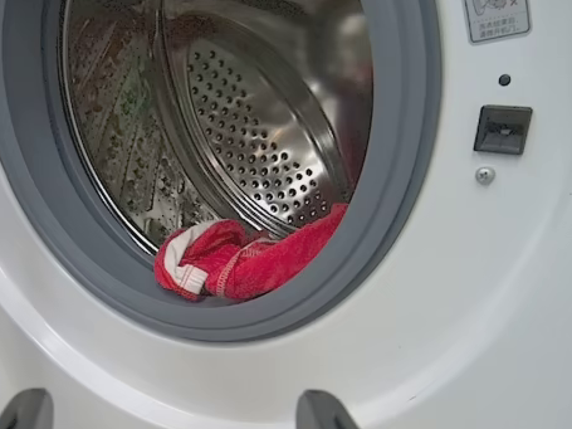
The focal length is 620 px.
Not the pixel distance, the real one: how far is the spot at pixel (125,254) from the spot at pixel (99,312) (centimeters)? -> Best guess: 5.8 cm.
How far apart, point to point, are the spot at pixel (195,381) and the spot at pixel (487,242) (centimeters)? -> Approximately 23.7 cm.
Which of these is closer to the viewer: the spot at pixel (487,242) or the spot at pixel (27,106)? -> The spot at pixel (487,242) is nearer the lens.
The spot at pixel (99,312) further away than the spot at pixel (308,102)? -> No.
From where this photo was taken, how far away is the spot at pixel (125,254) (centimeters)? -> I'd estimate 52.7 cm.
